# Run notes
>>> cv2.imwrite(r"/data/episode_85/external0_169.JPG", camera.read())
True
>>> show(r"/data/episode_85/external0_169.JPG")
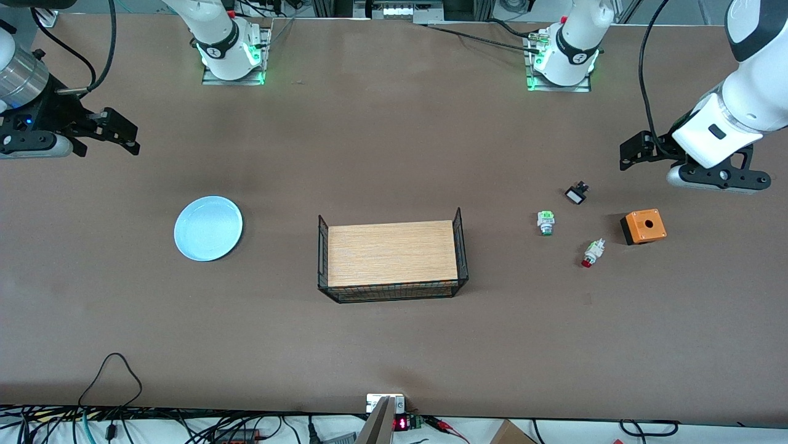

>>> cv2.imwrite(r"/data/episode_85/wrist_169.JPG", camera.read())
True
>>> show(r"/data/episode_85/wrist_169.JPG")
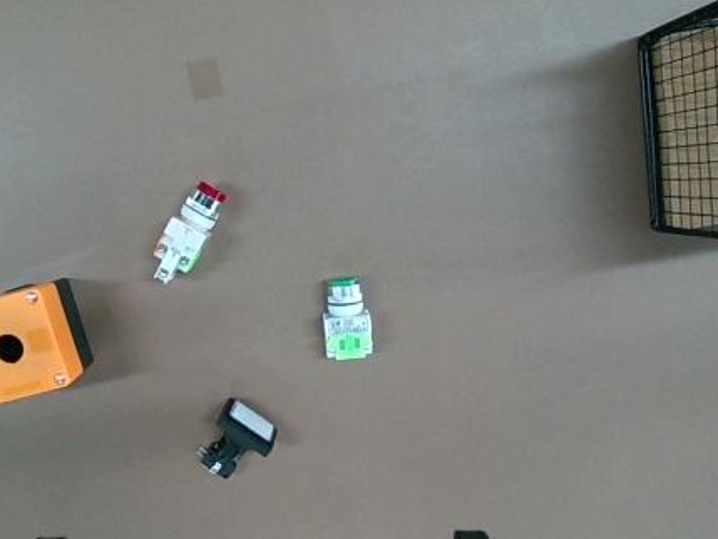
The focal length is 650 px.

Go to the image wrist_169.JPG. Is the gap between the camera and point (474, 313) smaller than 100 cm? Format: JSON {"value": true}
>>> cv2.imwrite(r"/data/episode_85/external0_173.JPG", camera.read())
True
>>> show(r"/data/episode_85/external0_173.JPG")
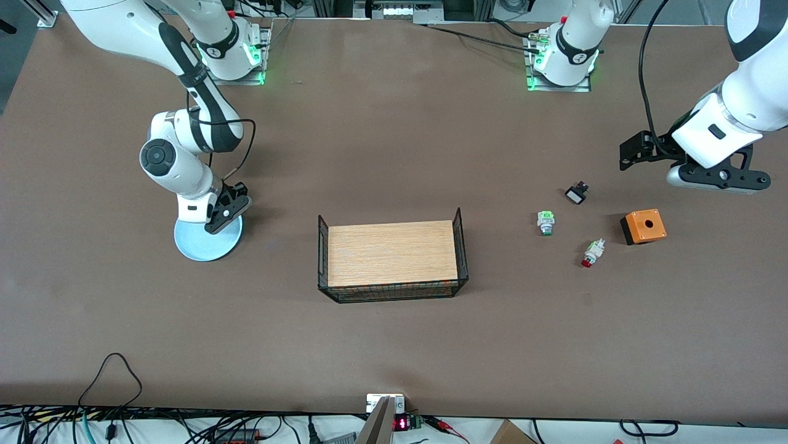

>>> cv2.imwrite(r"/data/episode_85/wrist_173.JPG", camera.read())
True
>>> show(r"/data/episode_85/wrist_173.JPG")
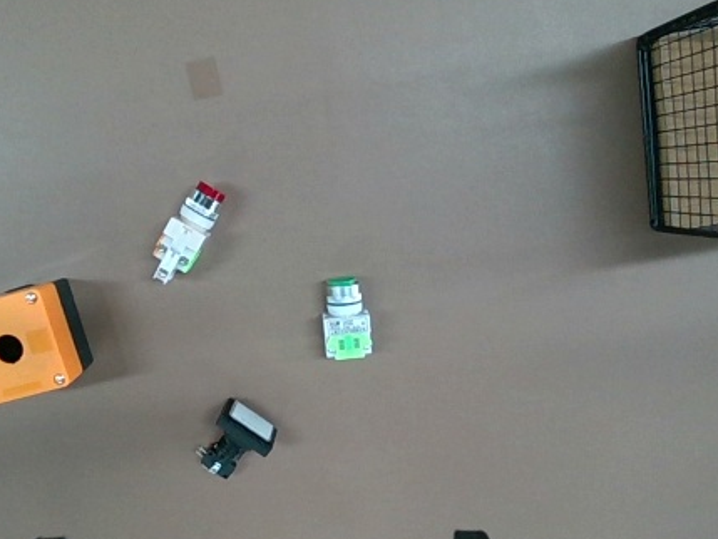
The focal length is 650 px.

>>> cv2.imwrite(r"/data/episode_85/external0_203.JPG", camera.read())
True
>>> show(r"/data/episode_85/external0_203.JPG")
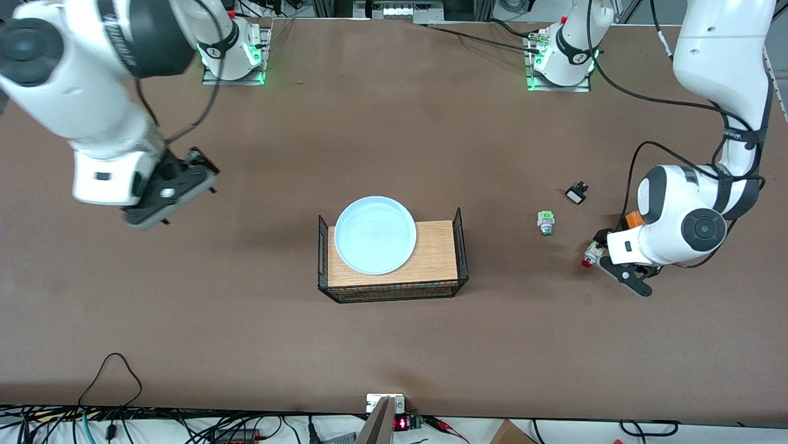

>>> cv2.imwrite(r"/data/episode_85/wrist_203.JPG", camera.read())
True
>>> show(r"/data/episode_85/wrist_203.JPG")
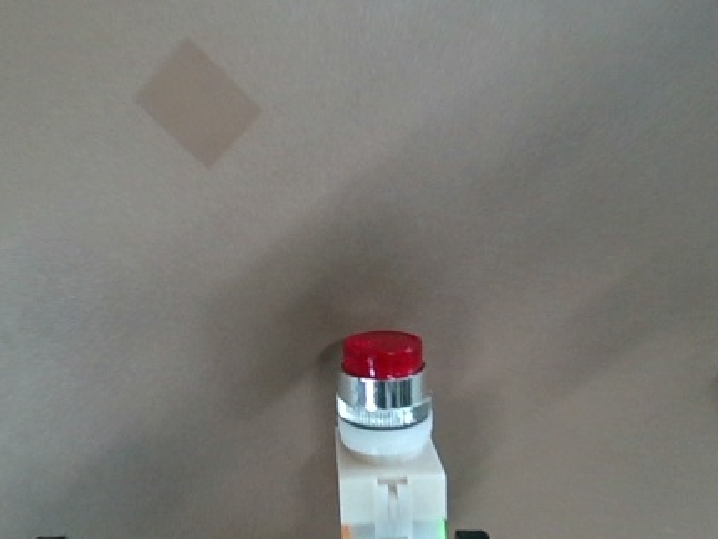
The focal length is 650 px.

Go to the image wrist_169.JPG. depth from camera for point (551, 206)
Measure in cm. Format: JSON {"value_cm": 54.9}
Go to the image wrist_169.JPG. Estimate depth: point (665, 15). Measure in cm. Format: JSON {"value_cm": 53.8}
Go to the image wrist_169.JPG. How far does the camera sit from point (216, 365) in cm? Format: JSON {"value_cm": 53.7}
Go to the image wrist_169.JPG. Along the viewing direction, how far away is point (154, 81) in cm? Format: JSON {"value_cm": 50.4}
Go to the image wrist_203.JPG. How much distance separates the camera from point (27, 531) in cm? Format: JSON {"value_cm": 20.9}
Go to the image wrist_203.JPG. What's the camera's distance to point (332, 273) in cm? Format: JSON {"value_cm": 20.0}
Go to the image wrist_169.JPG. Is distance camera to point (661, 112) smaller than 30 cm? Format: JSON {"value": false}
